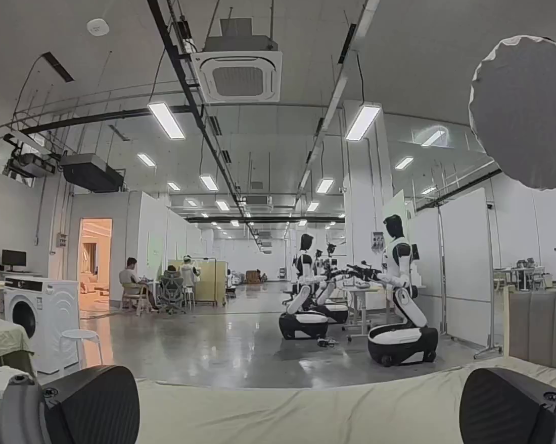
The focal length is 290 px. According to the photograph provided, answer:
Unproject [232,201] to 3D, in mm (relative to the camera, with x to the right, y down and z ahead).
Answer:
(-1407, -652, 8830)

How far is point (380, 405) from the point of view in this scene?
0.84 metres

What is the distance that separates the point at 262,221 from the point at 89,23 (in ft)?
22.82

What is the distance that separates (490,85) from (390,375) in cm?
243.6

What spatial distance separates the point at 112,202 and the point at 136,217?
3.063 ft

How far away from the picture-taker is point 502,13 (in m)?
3.05

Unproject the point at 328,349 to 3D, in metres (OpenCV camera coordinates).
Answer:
(0.618, 1.622, 3.354)

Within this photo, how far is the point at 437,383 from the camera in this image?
95.6 cm

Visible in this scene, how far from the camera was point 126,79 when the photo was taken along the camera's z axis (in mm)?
5572

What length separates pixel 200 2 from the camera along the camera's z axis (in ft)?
12.89

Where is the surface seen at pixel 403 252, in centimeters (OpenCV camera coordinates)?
(123.3, 30.0, 264.5)

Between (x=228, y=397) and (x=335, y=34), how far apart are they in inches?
229.21

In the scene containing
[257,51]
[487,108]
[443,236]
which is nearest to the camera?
[487,108]

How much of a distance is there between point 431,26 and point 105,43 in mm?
6272

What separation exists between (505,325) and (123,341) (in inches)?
173.53

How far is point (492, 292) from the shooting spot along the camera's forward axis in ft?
7.75

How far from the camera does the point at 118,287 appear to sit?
6468mm

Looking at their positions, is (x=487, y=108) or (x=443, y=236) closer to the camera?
(x=487, y=108)

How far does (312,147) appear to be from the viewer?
8297 millimetres

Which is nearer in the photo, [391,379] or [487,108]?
[487,108]

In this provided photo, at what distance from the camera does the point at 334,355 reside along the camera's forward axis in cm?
307.3

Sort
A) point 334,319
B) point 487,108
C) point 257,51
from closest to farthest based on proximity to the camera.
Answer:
point 487,108 → point 257,51 → point 334,319

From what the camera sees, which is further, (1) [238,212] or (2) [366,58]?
(1) [238,212]
